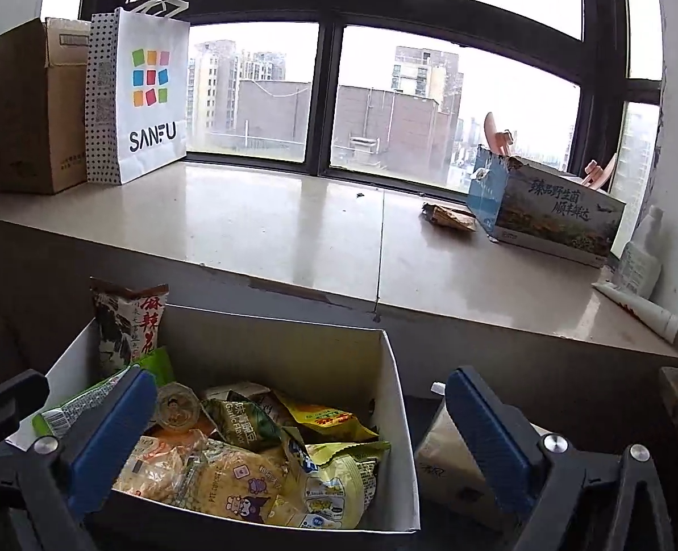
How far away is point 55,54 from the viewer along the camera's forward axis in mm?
413

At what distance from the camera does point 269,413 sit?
0.995 ft

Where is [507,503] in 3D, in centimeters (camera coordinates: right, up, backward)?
(4.6, -5.9, -6.9)

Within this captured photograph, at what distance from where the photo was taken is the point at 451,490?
0.881 ft

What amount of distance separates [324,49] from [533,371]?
2.620 feet

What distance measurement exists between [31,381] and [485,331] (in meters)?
0.397

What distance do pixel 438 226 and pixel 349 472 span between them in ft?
1.693

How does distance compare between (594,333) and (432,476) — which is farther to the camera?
(594,333)

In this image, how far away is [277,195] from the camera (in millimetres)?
669

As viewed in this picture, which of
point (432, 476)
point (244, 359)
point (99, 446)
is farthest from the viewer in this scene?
point (244, 359)

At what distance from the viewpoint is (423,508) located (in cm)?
28.6

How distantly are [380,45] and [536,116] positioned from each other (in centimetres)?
44.5

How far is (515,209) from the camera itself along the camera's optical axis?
0.592 m

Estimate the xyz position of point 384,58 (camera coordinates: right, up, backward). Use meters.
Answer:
(0.128, 0.535, -0.744)

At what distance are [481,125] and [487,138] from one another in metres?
0.128

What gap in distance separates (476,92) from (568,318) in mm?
621

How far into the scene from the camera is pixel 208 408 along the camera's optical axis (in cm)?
28.5

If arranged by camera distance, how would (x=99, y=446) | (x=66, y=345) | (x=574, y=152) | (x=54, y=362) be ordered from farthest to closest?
(x=574, y=152) → (x=54, y=362) → (x=66, y=345) → (x=99, y=446)

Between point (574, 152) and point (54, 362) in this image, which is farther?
point (574, 152)

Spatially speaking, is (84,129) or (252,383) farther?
(84,129)

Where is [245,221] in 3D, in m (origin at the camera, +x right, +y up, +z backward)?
(-0.144, 0.083, -0.525)

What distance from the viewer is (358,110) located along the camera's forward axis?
0.815m

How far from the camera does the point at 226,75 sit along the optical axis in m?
0.804
